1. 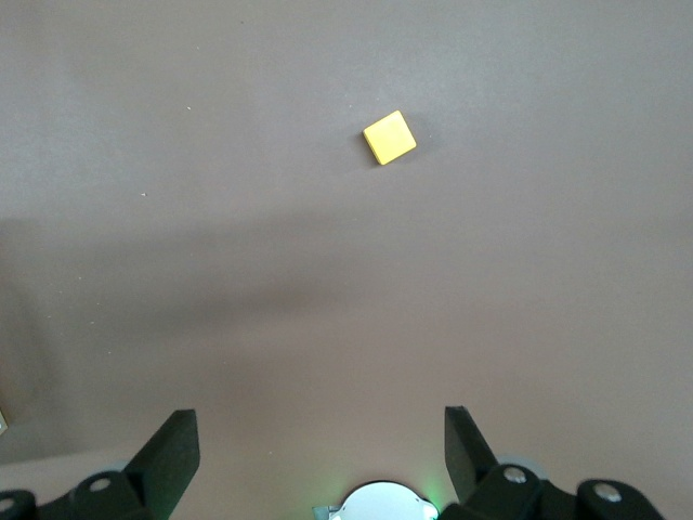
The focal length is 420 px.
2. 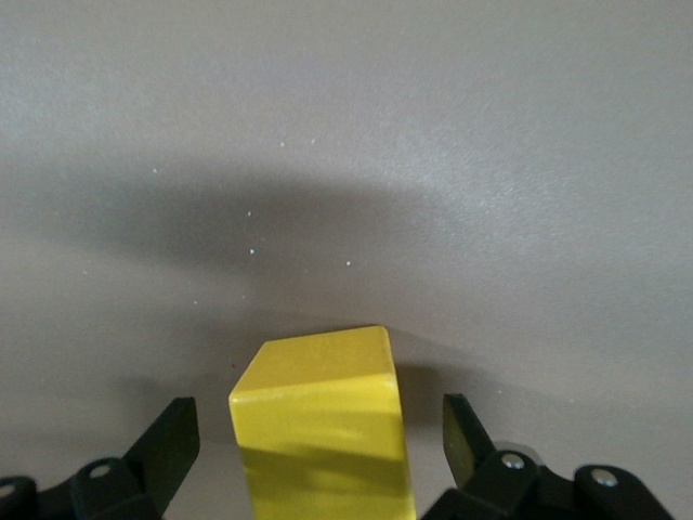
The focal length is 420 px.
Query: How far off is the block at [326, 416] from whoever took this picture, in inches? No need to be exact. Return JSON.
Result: {"answer_in": 5}
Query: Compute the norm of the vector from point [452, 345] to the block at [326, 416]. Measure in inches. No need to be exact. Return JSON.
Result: {"answer_in": 3}
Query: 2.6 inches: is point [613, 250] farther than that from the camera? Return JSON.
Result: {"answer": true}
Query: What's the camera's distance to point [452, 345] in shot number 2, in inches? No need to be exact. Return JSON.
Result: {"answer_in": 7}
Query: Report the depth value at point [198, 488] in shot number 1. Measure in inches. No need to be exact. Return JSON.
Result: {"answer_in": 28}
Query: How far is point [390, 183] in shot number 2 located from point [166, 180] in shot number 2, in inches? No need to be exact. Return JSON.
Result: {"answer_in": 3}
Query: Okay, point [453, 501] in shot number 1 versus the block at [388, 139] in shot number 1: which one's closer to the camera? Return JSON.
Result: {"answer": "block at [388, 139] in shot number 1"}
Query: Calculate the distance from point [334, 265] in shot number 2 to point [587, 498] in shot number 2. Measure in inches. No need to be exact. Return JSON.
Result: {"answer_in": 4}
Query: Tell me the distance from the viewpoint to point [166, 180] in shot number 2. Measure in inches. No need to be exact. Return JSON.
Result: {"answer_in": 6}
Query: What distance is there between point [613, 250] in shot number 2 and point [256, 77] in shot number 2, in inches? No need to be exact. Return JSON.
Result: {"answer_in": 6}
